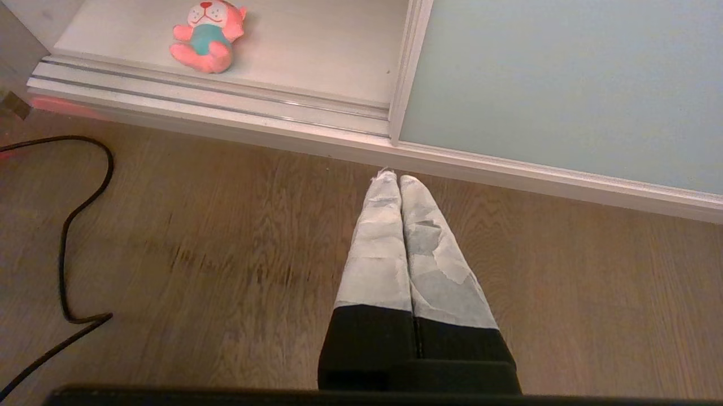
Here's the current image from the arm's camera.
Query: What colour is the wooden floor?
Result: The wooden floor is brown.
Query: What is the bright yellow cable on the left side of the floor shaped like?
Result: The cable is black, not yellow; it's curvy.
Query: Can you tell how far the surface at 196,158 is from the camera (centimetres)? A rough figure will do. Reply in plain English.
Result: Maybe 80 centimeters.
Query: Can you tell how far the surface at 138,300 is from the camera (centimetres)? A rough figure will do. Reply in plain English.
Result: 68 centimeters or so.
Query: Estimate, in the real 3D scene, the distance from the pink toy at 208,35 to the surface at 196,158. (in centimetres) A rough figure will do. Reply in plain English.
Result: Estimated: 26 centimeters.
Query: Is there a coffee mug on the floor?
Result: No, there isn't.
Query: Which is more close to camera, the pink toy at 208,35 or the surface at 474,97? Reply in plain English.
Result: The surface at 474,97 is in front.
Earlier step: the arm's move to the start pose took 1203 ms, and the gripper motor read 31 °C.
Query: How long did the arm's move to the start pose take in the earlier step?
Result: The move to the start pose took 1203 ms.
